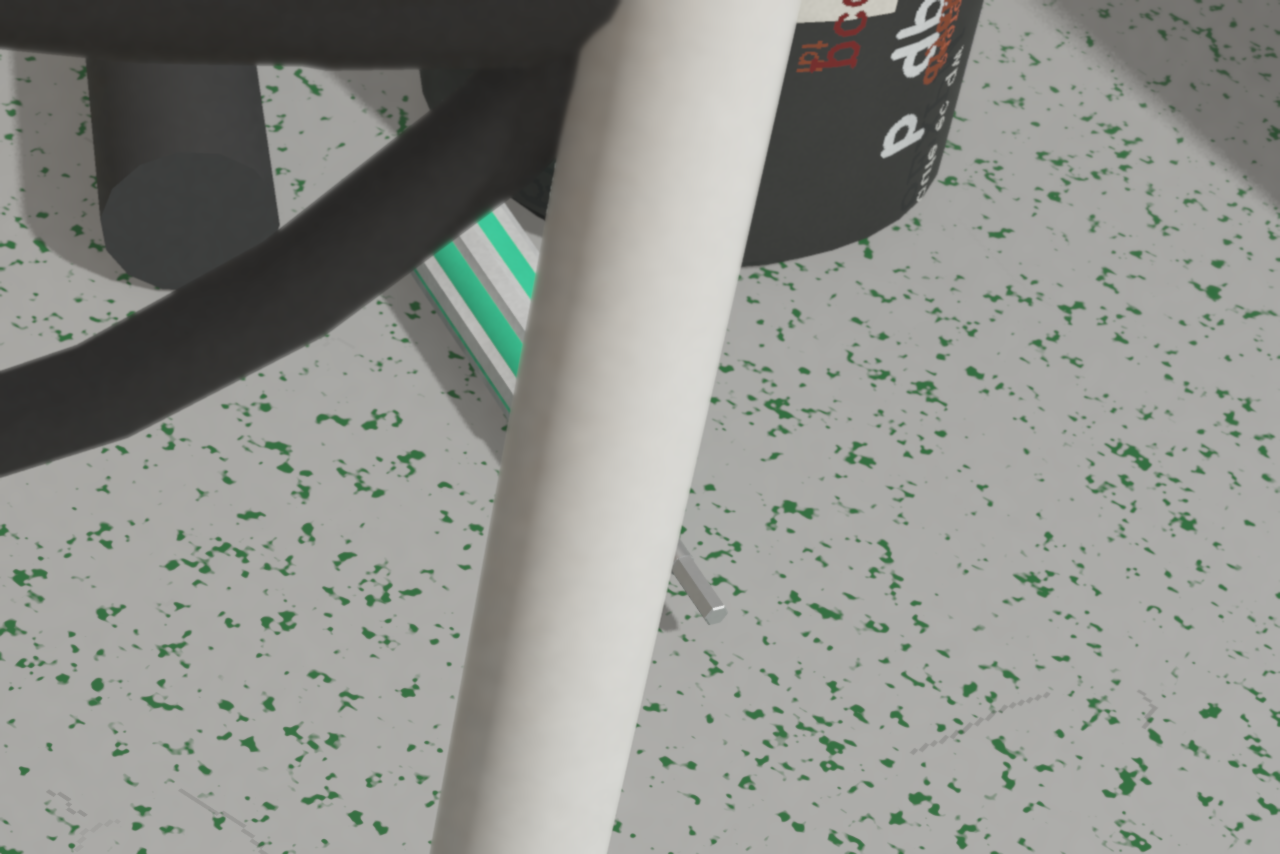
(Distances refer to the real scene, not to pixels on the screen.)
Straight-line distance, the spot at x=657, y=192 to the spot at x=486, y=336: 303 millimeters.
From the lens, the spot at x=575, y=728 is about 255 millimeters away.
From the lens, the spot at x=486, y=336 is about 528 millimeters away.
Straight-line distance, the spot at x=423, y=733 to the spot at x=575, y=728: 231 millimeters.
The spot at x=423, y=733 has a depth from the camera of 485 millimeters.
